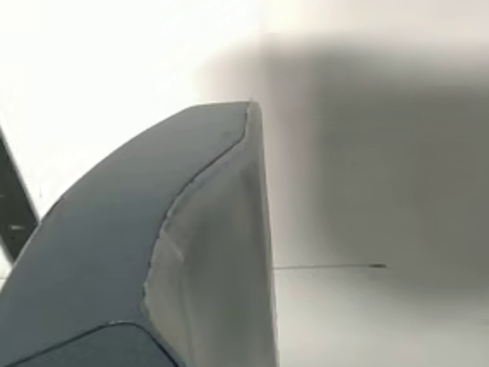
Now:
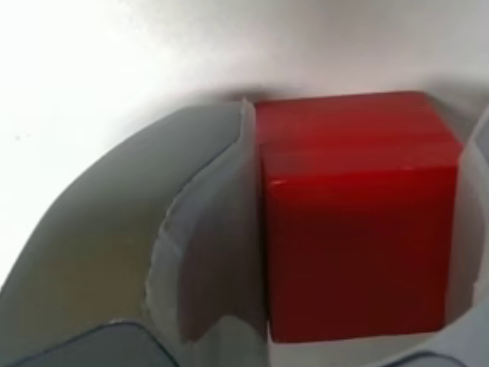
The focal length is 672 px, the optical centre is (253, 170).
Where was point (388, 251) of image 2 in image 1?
out of view
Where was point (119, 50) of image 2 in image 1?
out of view
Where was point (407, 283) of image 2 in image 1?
out of view
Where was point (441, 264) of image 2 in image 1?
out of view
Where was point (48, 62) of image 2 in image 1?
out of view
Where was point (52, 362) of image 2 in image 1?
on the gripper
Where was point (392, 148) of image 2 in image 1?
out of view
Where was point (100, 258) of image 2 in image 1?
on the gripper
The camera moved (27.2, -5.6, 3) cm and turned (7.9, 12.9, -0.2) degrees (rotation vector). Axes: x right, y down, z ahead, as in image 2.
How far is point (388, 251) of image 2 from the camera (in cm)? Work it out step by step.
Match in image 1: out of view, so can't triangulate
Depth by eye ≈ 11.7 cm
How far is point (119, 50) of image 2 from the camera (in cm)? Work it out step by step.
Match in image 1: out of view, so can't triangulate
Depth by eye ≈ 15.0 cm
